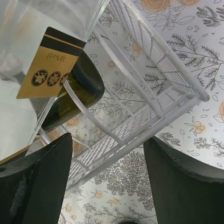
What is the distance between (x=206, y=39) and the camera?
0.771ft

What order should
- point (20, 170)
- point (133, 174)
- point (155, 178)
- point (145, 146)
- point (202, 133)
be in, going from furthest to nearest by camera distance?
point (133, 174)
point (202, 133)
point (145, 146)
point (155, 178)
point (20, 170)

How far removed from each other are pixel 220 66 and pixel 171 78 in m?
0.07

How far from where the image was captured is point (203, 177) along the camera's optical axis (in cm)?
6.1

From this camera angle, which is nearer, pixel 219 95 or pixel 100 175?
pixel 219 95

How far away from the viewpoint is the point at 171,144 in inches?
10.62

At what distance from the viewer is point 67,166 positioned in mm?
133

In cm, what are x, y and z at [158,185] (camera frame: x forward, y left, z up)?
(10.4, -2.7, -4.2)

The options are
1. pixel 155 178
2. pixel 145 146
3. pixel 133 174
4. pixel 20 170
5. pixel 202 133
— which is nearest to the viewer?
pixel 20 170

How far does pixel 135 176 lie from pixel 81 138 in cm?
10.6

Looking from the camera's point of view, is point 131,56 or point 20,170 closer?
point 20,170

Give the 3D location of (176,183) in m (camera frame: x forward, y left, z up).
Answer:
(0.077, -0.027, -0.030)

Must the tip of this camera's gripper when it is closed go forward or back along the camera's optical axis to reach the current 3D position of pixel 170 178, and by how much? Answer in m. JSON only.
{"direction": "back", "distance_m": 0.065}

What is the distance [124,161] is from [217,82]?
17.4 cm

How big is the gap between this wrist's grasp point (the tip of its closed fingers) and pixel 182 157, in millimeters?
70

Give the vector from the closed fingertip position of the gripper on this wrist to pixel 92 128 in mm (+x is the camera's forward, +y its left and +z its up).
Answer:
(139, 27, -5)

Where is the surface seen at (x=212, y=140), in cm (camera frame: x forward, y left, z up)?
(25.8, -14.1, -4.0)

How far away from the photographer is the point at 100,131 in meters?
0.28

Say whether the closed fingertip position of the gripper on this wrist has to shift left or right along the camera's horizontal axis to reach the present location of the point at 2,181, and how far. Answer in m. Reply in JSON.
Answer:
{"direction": "left", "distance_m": 0.028}

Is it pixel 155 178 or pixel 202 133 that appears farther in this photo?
pixel 202 133

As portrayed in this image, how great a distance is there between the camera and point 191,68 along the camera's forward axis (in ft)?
0.80

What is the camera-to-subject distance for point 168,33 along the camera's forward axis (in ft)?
0.79

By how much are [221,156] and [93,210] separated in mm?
227

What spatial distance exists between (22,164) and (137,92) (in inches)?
8.01

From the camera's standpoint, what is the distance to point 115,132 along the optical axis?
265 mm

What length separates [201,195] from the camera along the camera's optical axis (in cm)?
5.7

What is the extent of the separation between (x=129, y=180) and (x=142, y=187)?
0.02 m
